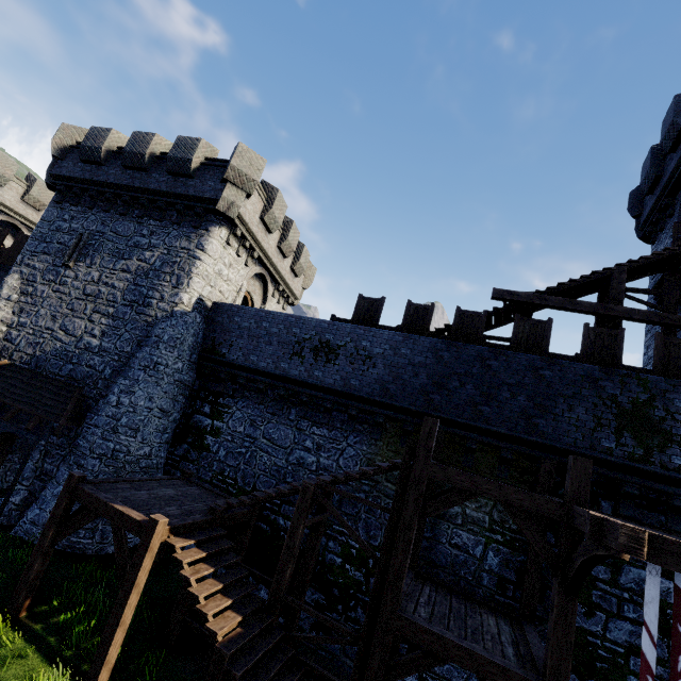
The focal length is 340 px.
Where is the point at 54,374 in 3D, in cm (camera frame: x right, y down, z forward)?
(-1181, 139, 1408)

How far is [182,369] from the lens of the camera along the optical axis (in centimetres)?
1389

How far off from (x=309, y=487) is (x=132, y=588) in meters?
4.10

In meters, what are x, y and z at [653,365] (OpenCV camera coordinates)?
(9.50, 0.76, 10.32)

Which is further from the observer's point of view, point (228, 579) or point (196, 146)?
point (196, 146)

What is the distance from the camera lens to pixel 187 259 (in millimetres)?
14688

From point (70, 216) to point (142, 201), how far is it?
13.6 feet

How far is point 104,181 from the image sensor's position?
1609 cm

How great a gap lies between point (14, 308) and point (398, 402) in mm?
17588

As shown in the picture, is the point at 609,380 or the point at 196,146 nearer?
the point at 609,380

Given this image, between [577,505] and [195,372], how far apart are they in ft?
45.8

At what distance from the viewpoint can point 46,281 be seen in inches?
615

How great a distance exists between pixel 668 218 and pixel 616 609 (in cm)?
1635

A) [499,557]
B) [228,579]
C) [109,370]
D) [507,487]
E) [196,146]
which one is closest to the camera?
[507,487]

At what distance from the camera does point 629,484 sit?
8953 mm

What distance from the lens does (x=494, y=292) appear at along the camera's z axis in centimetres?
1264

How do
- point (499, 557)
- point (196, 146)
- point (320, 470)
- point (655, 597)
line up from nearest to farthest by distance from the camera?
point (655, 597), point (499, 557), point (320, 470), point (196, 146)

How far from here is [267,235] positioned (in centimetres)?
1812

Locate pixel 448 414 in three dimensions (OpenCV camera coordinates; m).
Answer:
(3.44, 2.36, 10.84)

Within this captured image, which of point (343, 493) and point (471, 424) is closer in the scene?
point (343, 493)

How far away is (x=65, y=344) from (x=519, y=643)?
18.3m

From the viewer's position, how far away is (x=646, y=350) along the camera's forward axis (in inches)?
615

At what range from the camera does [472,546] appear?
9930 millimetres
